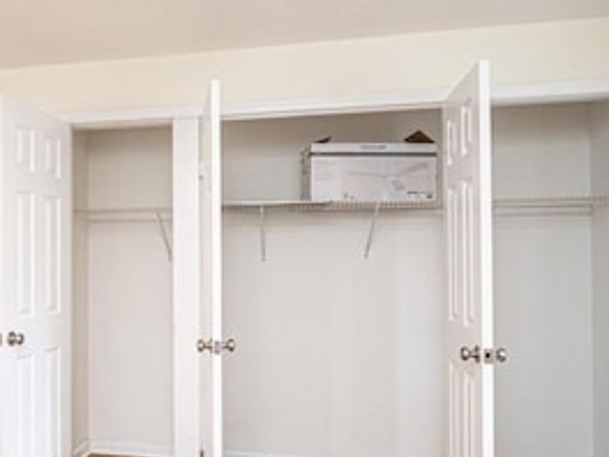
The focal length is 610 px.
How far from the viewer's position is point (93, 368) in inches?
154

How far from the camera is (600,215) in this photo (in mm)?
3888

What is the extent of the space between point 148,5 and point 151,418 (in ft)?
8.55

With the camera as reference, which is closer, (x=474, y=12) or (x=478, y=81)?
(x=478, y=81)

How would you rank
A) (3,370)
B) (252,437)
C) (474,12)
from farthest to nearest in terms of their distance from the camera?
1. (252,437)
2. (474,12)
3. (3,370)

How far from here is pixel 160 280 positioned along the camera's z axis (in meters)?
3.93

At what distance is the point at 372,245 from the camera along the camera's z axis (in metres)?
3.96

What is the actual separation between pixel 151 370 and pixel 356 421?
4.38 ft

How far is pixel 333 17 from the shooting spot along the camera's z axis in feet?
10.0

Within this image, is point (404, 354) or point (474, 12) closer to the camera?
point (474, 12)

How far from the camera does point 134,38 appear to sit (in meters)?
3.08

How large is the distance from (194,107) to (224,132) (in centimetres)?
64

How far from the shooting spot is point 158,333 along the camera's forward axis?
392 cm

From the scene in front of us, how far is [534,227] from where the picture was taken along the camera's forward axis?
399 cm

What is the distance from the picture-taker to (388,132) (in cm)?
409

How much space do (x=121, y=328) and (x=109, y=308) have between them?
16 centimetres

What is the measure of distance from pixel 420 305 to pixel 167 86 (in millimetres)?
2002

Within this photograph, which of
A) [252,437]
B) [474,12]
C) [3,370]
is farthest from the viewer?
[252,437]

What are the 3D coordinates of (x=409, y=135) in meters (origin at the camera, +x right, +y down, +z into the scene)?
(0.57, -0.56, 4.05)

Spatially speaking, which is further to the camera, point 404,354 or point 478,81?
point 404,354

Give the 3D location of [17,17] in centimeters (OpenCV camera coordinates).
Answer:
(-135, -100, 268)

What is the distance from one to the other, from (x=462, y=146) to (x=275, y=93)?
3.34 ft

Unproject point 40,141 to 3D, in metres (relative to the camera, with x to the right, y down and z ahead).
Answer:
(-1.39, -0.46, 2.99)
